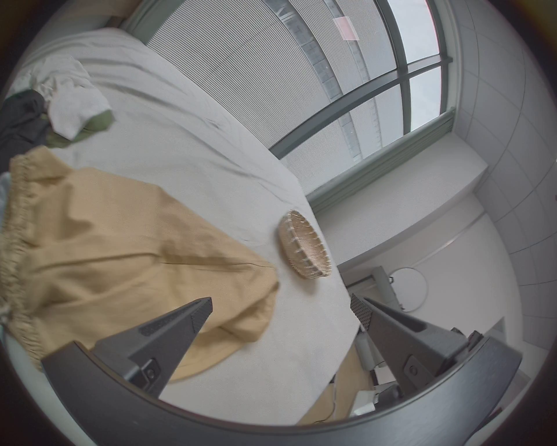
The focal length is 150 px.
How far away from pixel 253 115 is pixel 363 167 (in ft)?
4.309

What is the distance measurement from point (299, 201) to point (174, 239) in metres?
0.955

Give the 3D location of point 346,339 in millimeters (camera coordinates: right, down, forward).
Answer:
(302, 508, 519)

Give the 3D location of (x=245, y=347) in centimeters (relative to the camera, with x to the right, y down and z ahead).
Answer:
(-5.4, 21.3, 20.8)

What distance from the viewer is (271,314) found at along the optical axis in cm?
24.9

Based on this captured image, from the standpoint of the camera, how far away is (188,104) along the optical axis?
1.473 ft

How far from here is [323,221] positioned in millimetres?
2003

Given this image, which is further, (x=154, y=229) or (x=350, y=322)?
(x=350, y=322)

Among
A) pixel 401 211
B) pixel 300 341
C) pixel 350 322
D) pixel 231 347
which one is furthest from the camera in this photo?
pixel 401 211

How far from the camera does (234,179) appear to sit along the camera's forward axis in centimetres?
46.6

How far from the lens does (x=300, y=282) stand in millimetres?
457

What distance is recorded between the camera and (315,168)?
158.3 cm

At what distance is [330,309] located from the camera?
0.533 m

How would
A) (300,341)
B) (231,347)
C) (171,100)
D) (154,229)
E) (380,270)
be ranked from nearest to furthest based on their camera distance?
(154,229)
(231,347)
(300,341)
(171,100)
(380,270)

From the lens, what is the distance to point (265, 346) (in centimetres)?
23.6

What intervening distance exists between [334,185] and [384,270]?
1.506 m

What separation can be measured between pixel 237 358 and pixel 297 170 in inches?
62.78

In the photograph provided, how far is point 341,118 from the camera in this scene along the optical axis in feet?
3.760

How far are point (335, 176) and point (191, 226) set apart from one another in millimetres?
1844

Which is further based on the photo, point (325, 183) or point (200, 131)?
point (325, 183)

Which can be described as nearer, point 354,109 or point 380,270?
point 354,109

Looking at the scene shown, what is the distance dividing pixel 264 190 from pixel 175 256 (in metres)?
0.502

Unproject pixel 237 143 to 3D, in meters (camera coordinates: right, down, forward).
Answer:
(-0.194, -0.384, 0.661)
